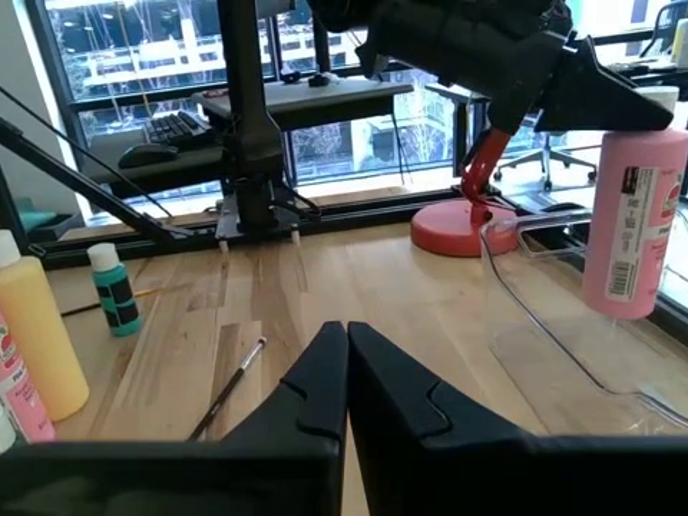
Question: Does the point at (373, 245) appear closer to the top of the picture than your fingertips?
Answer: Yes.

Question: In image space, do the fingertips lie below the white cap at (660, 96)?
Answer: Yes.

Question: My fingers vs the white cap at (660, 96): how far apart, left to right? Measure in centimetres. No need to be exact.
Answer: About 21 cm right, I think.

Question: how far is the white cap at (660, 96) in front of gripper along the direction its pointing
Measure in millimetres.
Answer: About 215 mm along the axis.

